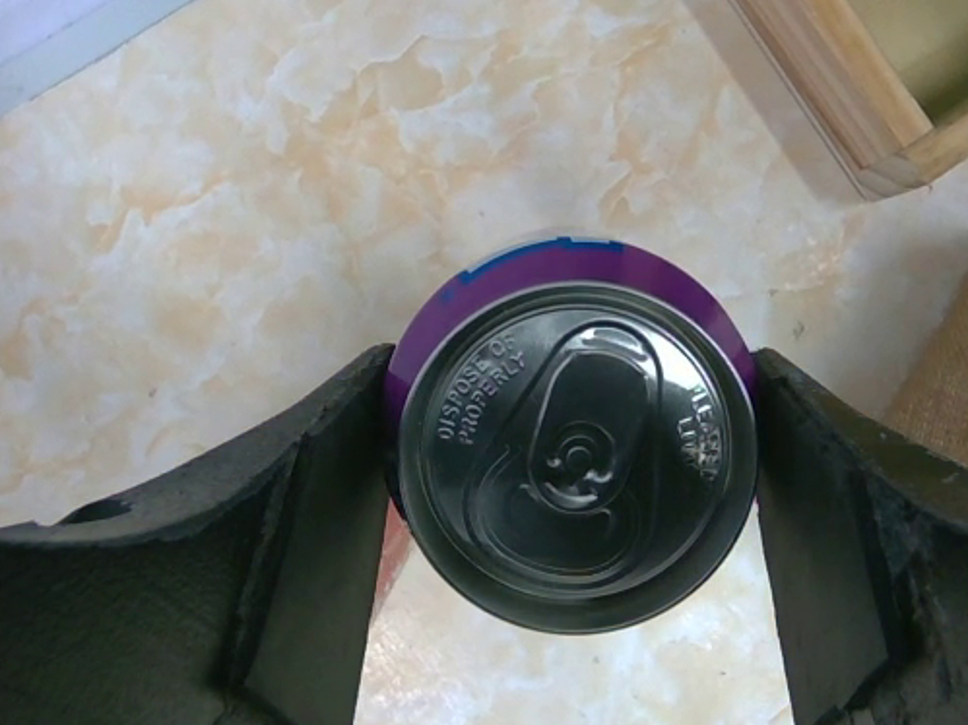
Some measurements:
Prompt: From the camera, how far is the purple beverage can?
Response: That's 0.113 m.

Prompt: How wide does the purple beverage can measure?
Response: Approximately 0.055 m.

